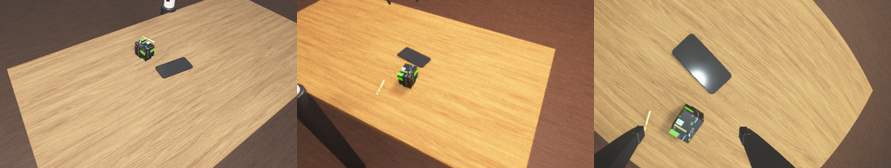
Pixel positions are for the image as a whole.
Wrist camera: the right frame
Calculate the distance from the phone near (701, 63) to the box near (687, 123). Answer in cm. Around 14.5 cm
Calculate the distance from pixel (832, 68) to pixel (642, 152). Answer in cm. Around 62.7 cm
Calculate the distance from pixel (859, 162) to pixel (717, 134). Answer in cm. Around 240.4 cm
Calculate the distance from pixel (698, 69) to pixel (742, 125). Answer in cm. Around 19.0 cm
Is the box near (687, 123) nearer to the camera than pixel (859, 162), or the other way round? The box near (687, 123)
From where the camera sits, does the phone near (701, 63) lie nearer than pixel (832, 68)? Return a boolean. True
